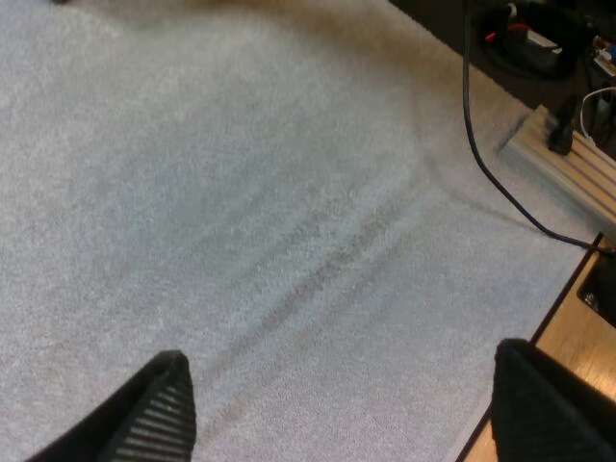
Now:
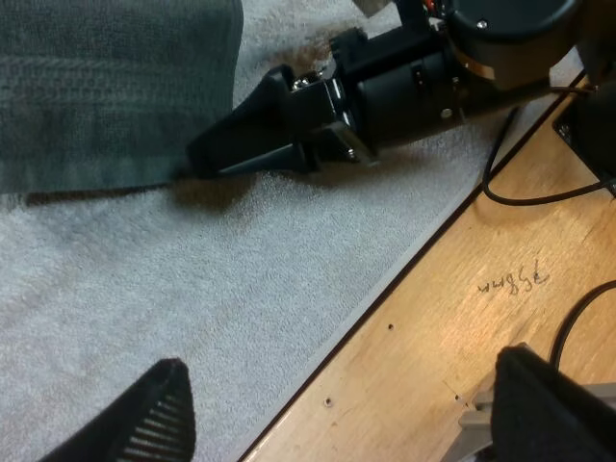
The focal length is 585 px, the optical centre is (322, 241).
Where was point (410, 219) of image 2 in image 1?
[451, 412]
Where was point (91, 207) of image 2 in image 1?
hidden
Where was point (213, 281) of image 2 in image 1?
out of view
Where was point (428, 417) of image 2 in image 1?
out of view
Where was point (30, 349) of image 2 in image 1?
out of view
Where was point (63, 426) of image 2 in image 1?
out of view
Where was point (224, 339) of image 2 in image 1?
out of view
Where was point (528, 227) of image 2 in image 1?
hidden
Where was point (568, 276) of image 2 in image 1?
out of view
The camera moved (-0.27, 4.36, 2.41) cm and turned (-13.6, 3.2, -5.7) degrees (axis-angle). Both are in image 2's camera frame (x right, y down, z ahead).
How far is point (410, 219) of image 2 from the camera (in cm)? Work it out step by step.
Same point in image 1: (451, 412)
Lens distortion: small
Corrected for the turn = (451, 412) rotated by (13.6, -3.2, 5.7) degrees = (403, 277)
Parallax in y = 277 - 219 = 58 px
Pixels from centre = 277 - 241 = 36 px
Depth = (focal length * move down - pixels from centre * move ahead) / parallax = (585 * 4.36 - 36 * 2.41) / 58 = (2550.6 - 86.76) / 58 = 2463.84 / 58 = 42.5 cm
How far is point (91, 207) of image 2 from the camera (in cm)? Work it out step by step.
Same point in image 1: hidden, so can't triangulate
Depth by eye ~ 35.1 cm
